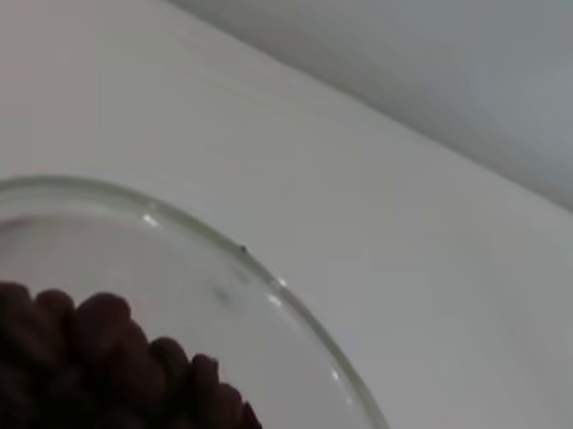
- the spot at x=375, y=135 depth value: 460 millimetres.
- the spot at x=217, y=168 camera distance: 368 millimetres.
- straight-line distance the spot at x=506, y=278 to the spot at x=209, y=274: 285 millimetres.
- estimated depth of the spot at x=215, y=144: 375 millimetres.
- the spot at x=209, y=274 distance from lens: 201 millimetres.
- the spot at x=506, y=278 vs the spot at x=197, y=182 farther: The spot at x=506, y=278.
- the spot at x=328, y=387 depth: 204 millimetres.
